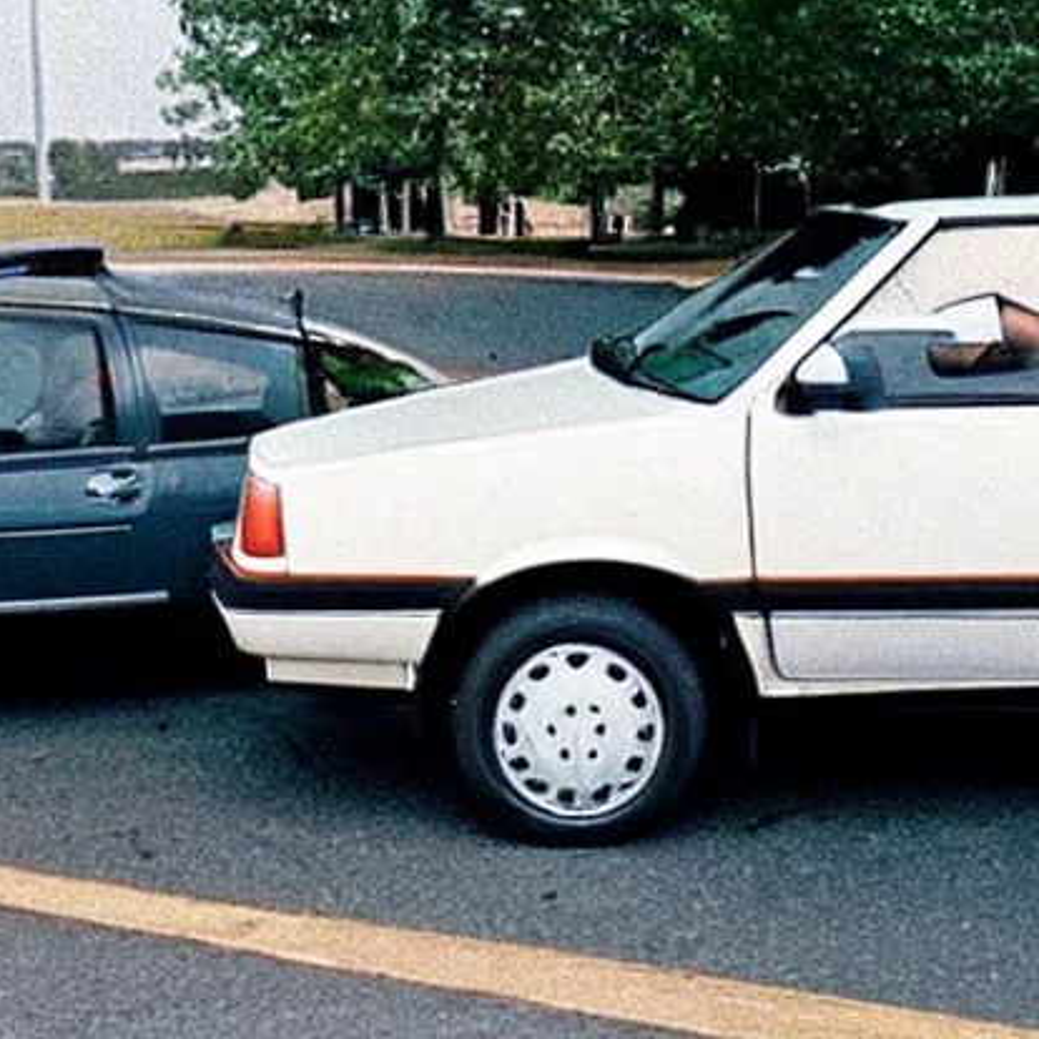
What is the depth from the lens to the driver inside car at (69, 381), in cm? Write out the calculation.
Opposite edges: (77, 330), (76, 447)
True span across the view ≈ 35.6 cm
Apparent span = sqrt((77 - 76)^2 + (447 - 330)^2) = 117 px
Focal length ≈ 1700 px
Distance = focal length * true span / apparent span = 1700 * 35.6 / 117 = 517.3 cm
